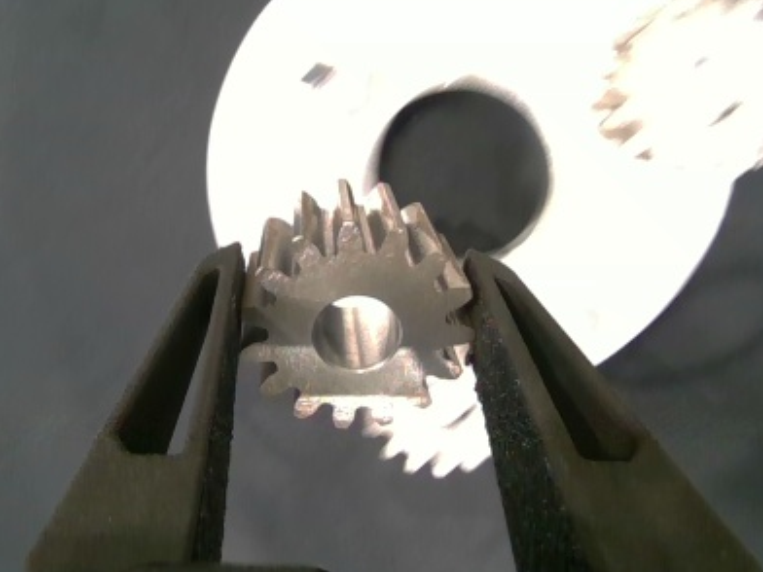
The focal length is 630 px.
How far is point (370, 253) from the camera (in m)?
0.10
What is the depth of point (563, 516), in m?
0.07
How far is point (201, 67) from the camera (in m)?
0.18
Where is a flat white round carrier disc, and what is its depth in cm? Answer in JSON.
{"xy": [281, 113], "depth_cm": 17.2}
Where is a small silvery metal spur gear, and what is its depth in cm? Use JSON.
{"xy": [353, 327], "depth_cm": 11.8}
